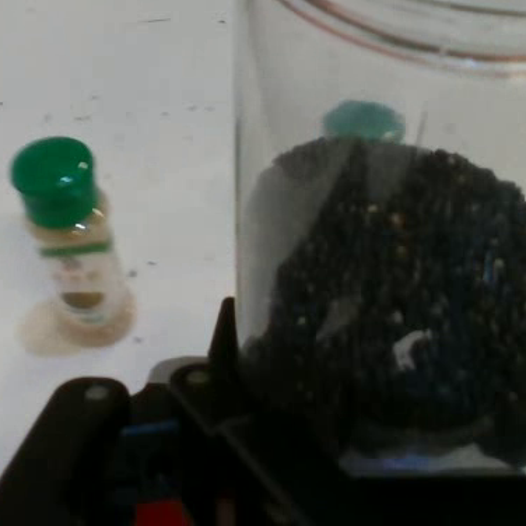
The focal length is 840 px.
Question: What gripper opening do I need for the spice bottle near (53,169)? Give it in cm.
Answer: ~3.2 cm.

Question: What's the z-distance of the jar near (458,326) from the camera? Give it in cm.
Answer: ~11.4 cm.

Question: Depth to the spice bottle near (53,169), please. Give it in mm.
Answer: ~353 mm.

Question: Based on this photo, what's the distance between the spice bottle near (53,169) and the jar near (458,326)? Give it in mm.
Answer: ~259 mm.

